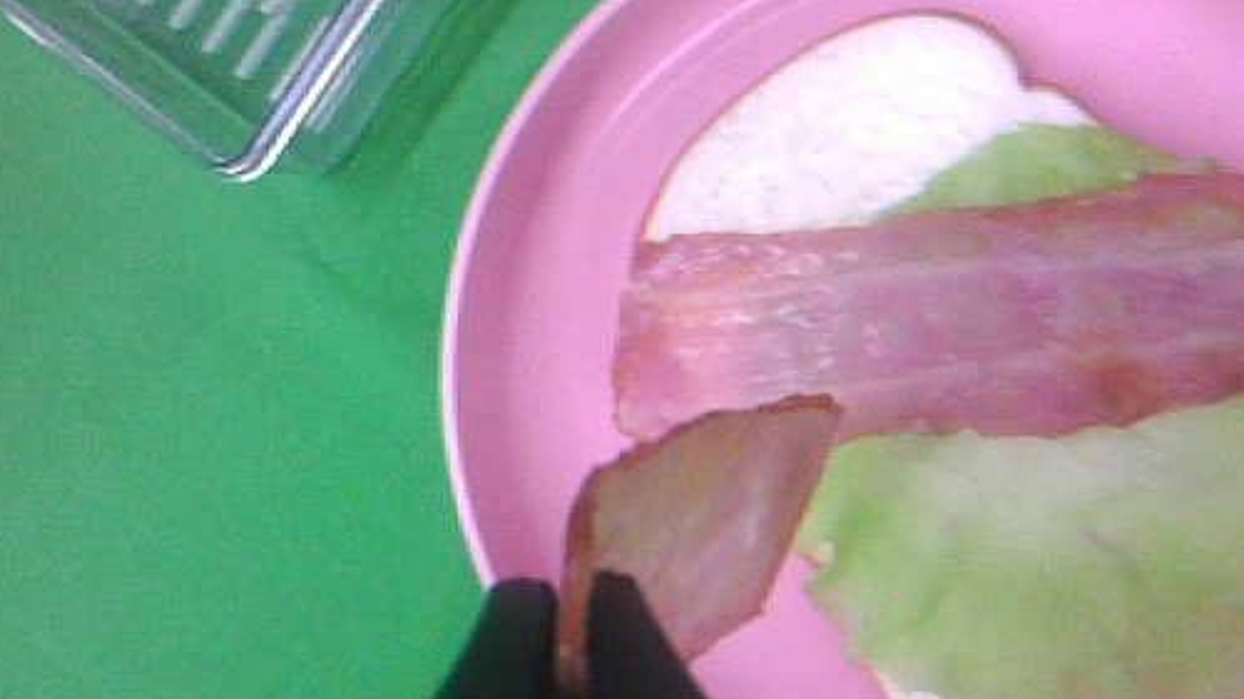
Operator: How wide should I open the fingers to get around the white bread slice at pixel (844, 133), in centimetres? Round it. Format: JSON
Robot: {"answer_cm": 4}
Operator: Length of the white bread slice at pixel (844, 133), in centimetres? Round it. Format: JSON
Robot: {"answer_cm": 8}
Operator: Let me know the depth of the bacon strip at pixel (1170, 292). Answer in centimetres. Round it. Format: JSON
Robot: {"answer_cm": 23}
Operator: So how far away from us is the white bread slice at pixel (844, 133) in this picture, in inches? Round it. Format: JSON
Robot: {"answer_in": 10}
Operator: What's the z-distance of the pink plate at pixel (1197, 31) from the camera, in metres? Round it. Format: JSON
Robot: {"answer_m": 0.25}
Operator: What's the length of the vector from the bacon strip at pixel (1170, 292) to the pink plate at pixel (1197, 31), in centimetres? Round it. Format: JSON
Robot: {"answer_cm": 6}
